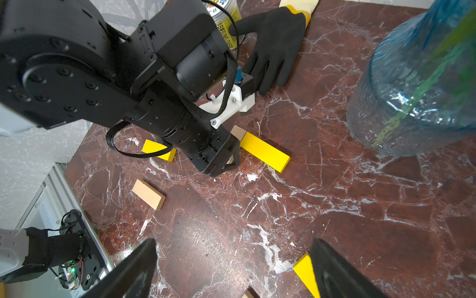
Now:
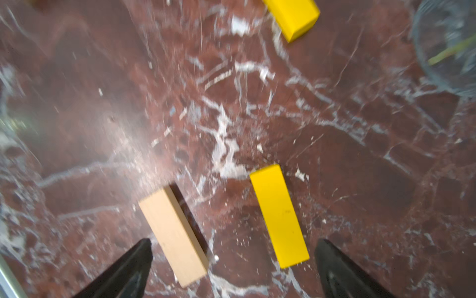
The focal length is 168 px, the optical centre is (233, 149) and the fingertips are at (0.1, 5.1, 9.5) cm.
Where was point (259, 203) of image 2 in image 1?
[307, 288]
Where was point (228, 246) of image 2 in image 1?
out of view
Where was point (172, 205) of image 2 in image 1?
out of view
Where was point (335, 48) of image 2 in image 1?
[309, 163]
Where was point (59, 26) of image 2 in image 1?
[172, 214]
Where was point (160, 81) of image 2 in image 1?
[223, 224]
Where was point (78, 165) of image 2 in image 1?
[197, 291]
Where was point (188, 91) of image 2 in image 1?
[239, 223]
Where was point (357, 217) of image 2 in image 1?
[393, 277]
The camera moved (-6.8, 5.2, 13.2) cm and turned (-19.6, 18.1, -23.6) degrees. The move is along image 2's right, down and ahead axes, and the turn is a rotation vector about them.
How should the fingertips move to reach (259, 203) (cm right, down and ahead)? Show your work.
Same point in image 1: (307, 288)
Lens distortion: small, but non-square pixels can throw off triangulation
Depth ≈ 16.4 cm
Right of the camera ≈ 2.6 cm
Down from the camera ≈ 4.9 cm
From the fingertips = (right, down, depth) - fingertips = (2.6, 4.9, 16.4) - (0.1, 5.1, 9.5) = (2.5, -0.2, 6.9) cm
Would closing now pinch that exact spot? no
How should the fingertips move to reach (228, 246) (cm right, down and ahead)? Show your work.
Same point in image 1: out of view, so can't triangulate
Depth ≈ 17.9 cm
Right of the camera ≈ -0.5 cm
Down from the camera ≈ 9.7 cm
From the fingertips = (right, down, depth) - fingertips = (-0.5, 9.7, 17.9) - (0.1, 5.1, 9.5) = (-0.6, 4.6, 8.4) cm
Would closing now pinch that exact spot? no
